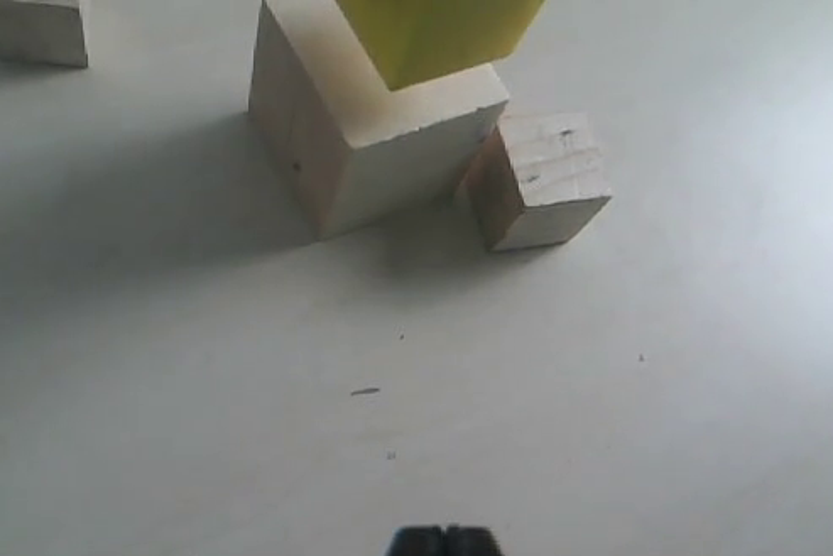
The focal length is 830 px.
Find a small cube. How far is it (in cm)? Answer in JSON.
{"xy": [534, 186], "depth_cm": 38.9}
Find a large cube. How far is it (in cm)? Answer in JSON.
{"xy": [365, 151], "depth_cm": 33.8}
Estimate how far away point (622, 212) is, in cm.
46.1
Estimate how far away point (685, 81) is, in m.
0.508
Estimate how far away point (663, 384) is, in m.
0.431
